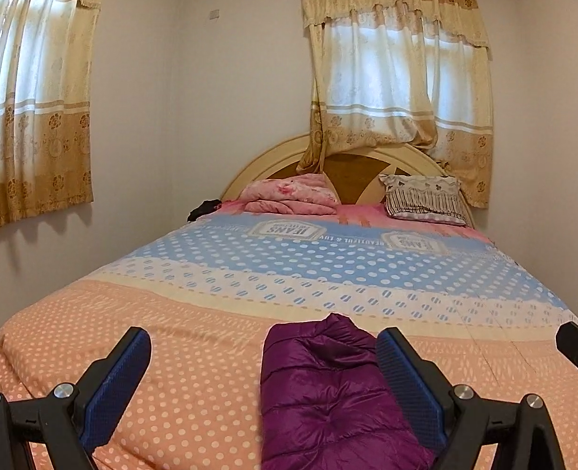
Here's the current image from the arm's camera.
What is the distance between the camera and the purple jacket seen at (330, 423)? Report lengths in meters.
0.272 meters

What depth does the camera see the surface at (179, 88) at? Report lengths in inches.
85.7 inches

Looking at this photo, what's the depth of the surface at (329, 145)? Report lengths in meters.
1.979 meters

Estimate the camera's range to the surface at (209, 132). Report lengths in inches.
87.4 inches

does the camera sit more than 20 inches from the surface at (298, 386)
no

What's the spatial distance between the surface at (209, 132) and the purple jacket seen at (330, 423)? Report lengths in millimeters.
2319 millimeters

